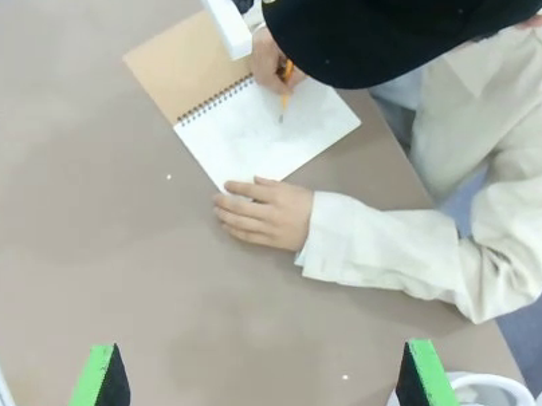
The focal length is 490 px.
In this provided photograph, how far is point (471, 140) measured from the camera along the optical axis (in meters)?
0.571

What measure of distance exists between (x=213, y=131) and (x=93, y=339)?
299 millimetres

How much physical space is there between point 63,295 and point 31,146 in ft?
0.677

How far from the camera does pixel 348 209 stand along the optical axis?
551 millimetres

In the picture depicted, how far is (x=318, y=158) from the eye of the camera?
62.6cm

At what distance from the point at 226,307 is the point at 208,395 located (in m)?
0.106

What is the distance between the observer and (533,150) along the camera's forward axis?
501 mm

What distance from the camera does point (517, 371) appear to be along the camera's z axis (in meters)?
0.566

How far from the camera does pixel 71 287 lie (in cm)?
55.4

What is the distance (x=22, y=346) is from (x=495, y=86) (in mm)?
640

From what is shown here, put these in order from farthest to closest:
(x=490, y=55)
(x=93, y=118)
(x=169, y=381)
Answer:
(x=93, y=118)
(x=169, y=381)
(x=490, y=55)

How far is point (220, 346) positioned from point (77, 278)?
0.193 m

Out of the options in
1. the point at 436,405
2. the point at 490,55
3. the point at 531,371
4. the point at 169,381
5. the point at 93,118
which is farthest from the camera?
the point at 531,371

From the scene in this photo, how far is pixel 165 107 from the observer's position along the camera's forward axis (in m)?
0.630

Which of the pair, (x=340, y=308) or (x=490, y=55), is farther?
(x=340, y=308)

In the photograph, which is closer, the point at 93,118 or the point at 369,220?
the point at 369,220

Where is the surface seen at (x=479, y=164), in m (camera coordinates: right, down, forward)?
(0.271, -0.054, 0.597)

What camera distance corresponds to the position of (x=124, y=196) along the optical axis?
0.592 m

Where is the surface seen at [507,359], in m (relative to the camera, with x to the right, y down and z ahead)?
(0.311, 0.204, 0.567)

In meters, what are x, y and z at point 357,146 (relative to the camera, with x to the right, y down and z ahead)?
(0.113, -0.075, 0.635)

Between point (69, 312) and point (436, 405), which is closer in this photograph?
point (436, 405)

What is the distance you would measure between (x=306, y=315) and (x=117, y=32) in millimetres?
475

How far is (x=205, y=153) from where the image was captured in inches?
24.21
